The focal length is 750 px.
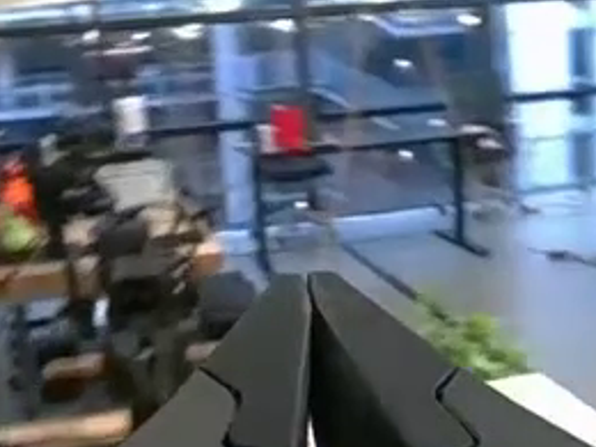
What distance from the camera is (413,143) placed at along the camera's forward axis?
478.7 cm

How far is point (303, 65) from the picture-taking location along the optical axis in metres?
4.50

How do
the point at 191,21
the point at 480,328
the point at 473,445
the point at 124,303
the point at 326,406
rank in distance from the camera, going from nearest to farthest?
the point at 473,445 → the point at 326,406 → the point at 124,303 → the point at 480,328 → the point at 191,21

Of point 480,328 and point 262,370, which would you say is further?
point 480,328

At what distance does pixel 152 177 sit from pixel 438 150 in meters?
2.69

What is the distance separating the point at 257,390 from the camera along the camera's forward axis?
7.1 centimetres

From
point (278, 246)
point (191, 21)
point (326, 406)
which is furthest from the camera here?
point (278, 246)

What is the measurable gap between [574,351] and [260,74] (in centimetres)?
231.7

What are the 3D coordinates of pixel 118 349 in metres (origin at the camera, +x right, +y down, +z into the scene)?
(-0.153, 0.106, 0.629)

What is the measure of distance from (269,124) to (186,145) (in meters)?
0.52

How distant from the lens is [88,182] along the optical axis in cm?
182.6

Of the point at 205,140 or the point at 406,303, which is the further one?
the point at 205,140

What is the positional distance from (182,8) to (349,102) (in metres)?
1.17

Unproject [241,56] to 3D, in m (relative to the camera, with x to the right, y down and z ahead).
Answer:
(-0.339, -0.999, 4.402)

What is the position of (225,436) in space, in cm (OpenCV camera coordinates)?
(-0.6, 1.8, 6.2)

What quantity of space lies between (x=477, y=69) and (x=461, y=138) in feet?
1.45

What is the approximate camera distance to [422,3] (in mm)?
4595

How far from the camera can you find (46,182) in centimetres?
194.3

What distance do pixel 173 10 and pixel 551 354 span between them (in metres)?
2.72

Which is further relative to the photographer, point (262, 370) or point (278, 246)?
point (278, 246)

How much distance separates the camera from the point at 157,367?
621 millimetres

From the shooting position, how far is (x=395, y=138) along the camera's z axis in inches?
187.26

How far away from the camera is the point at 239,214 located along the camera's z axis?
460.5 centimetres
